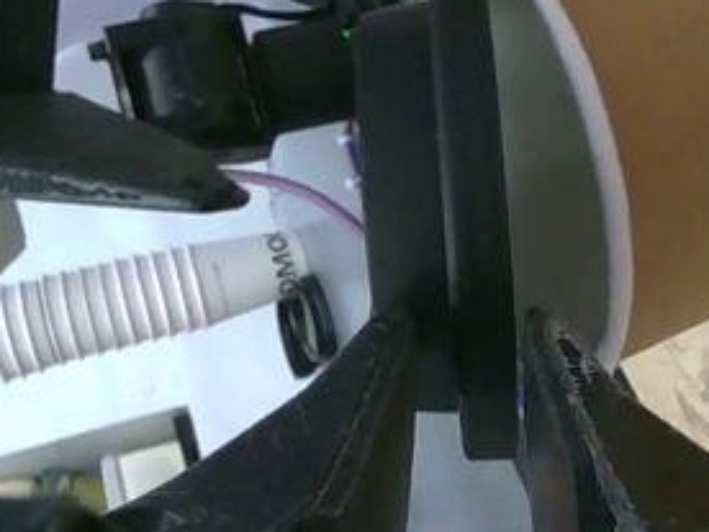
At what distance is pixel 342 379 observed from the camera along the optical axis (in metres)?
0.115

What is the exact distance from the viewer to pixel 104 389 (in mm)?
2689

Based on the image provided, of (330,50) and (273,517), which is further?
(330,50)

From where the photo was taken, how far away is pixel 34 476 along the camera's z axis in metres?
2.685

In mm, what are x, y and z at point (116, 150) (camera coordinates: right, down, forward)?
(-46, -23, 203)

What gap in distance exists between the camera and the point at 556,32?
0.481 feet

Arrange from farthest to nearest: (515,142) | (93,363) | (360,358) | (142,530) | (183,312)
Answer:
(93,363)
(183,312)
(515,142)
(360,358)
(142,530)

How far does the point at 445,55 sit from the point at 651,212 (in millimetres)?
39

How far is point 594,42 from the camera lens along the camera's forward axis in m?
0.147

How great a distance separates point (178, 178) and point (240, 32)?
39.8 centimetres

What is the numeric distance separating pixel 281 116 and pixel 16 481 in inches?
91.37

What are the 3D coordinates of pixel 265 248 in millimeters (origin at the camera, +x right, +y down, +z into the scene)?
(-87, -19, 1036)

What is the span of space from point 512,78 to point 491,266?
0.028 metres

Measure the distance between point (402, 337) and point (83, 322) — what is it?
2.934 feet

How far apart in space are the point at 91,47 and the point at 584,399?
0.484 m

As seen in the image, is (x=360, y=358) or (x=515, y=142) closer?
(x=360, y=358)

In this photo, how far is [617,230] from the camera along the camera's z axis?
0.479ft

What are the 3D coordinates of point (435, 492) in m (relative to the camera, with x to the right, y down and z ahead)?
(0.059, 0.160, 0.726)

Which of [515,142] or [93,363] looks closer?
[515,142]

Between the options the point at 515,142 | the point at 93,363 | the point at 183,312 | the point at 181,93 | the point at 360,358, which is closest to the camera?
the point at 360,358

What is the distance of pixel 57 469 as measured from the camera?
269.5 cm

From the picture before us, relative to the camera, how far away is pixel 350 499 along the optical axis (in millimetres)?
81

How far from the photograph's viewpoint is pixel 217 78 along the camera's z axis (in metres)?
0.550
